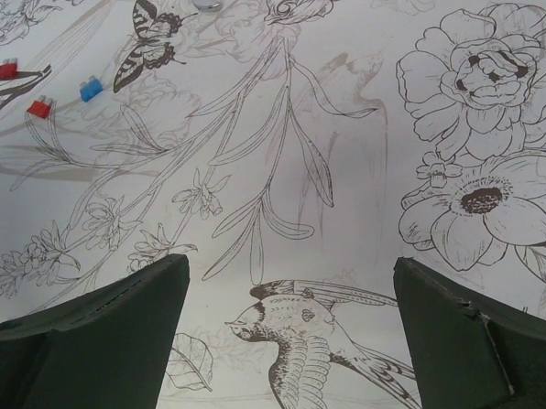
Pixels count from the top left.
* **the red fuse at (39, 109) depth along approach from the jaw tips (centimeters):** 19.2
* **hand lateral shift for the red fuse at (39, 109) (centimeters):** left: 21.8
